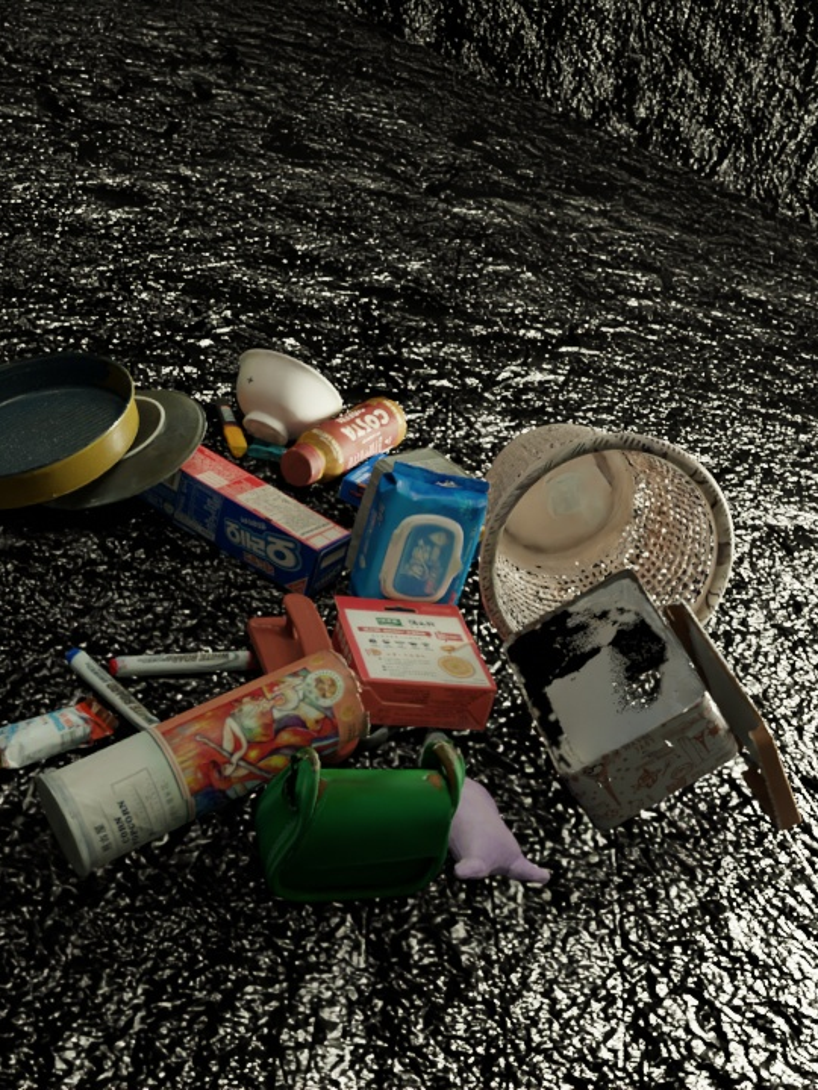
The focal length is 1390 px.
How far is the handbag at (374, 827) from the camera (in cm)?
92.8
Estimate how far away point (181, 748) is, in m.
0.894
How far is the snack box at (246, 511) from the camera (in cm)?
126.8
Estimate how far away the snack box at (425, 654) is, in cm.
113.5
